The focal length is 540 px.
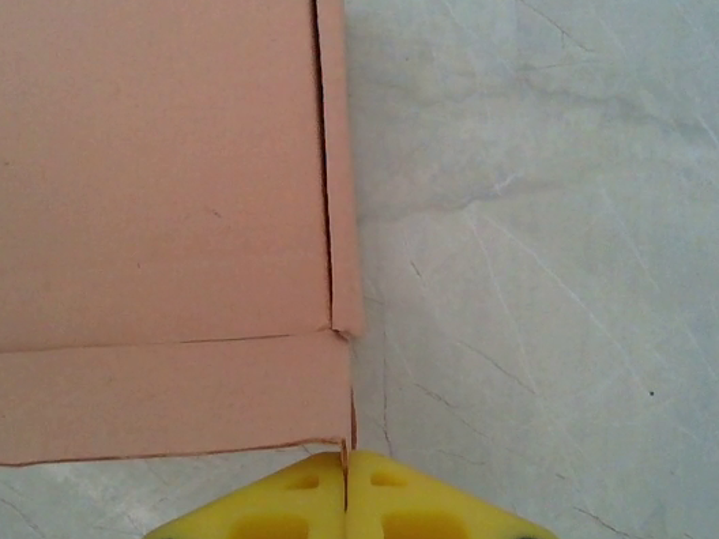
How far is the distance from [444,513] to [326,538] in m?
0.017

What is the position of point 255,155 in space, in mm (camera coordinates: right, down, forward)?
(-23, -25, 118)

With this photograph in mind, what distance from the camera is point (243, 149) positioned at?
0.389 ft

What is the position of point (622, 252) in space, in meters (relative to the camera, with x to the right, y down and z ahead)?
(0.073, -0.005, 0.152)

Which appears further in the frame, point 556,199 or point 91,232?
point 556,199

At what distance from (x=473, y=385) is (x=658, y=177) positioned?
7.9 cm

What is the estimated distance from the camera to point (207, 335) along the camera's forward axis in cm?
11.4

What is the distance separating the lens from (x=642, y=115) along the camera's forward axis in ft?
0.513

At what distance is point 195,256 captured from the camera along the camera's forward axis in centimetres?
11.6

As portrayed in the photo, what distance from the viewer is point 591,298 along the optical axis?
15.1 cm

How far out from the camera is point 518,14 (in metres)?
0.162

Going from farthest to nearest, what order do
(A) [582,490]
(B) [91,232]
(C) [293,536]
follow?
1. (A) [582,490]
2. (B) [91,232]
3. (C) [293,536]

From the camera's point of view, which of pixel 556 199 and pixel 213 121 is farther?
pixel 556 199

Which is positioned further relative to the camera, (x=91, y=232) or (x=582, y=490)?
(x=582, y=490)

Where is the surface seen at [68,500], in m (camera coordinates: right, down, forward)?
(-0.085, 0.068, 0.151)

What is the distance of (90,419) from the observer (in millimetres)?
96

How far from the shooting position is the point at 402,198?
157 mm

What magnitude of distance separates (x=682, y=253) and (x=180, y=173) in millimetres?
135

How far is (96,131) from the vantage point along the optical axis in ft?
0.400

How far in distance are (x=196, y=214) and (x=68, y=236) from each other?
0.101ft

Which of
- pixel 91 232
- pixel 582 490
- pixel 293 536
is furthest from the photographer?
pixel 582 490

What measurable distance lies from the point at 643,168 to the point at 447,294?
6.6 cm

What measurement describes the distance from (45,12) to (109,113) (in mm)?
31
